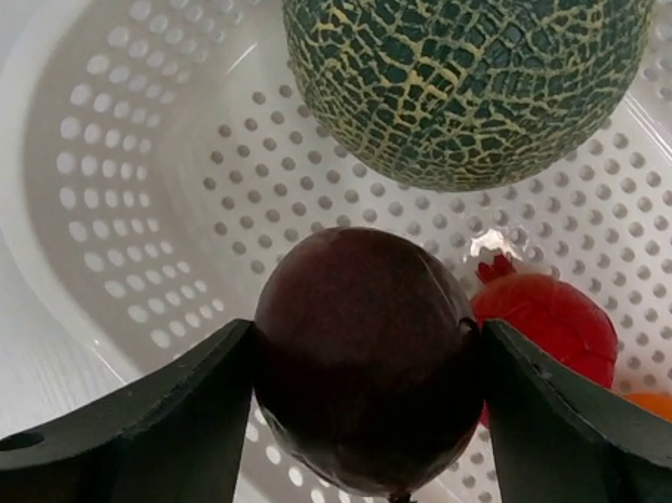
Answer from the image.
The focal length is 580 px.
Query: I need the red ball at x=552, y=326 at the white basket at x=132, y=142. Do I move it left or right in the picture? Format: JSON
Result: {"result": "left"}
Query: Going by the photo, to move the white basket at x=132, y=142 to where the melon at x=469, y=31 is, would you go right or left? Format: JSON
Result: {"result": "right"}
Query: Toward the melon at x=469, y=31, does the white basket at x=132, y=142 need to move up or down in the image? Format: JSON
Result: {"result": "up"}
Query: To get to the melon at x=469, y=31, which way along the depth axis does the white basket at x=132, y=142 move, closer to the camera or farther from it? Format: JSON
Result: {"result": "closer"}
